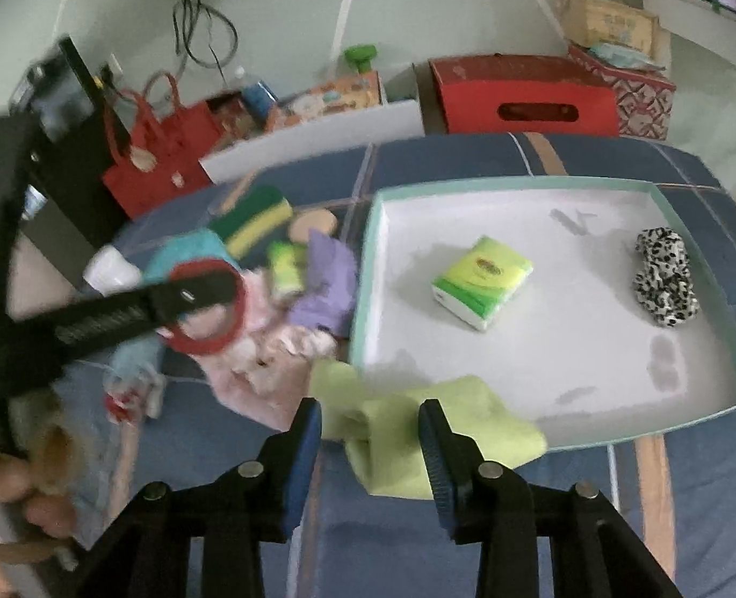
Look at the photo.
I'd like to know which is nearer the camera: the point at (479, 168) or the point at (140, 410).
The point at (140, 410).
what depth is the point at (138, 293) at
Roughly 9 centimetres.
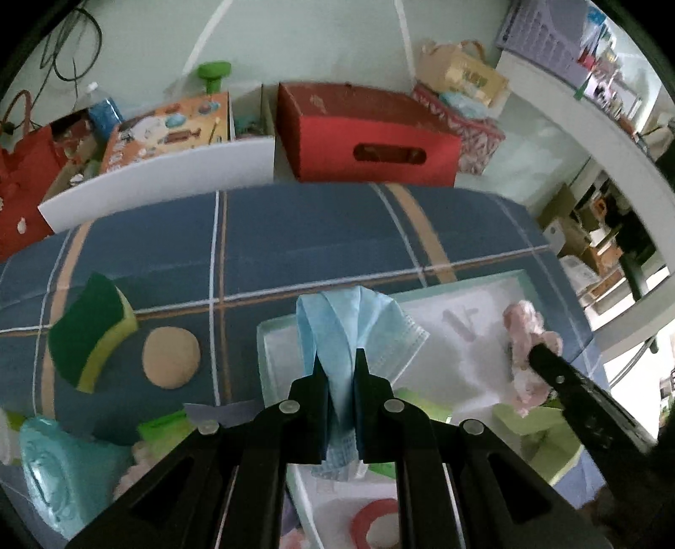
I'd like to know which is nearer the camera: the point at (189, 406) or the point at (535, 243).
The point at (189, 406).
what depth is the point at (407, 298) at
Roughly 21 centimetres.
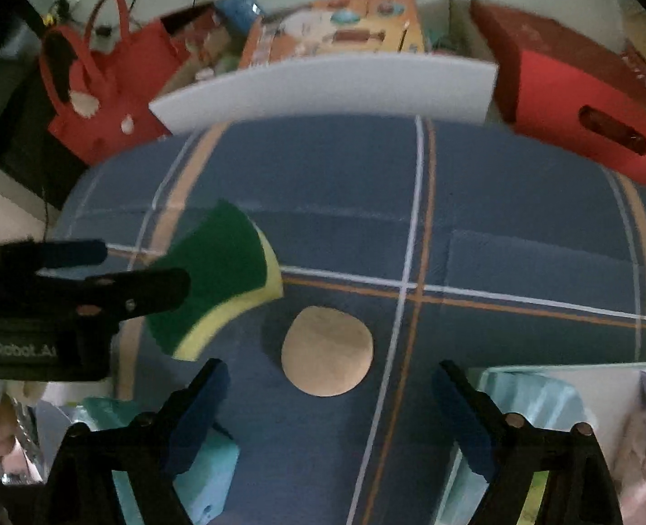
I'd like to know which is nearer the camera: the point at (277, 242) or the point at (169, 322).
The point at (169, 322).
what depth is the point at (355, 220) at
Roughly 18 centimetres.
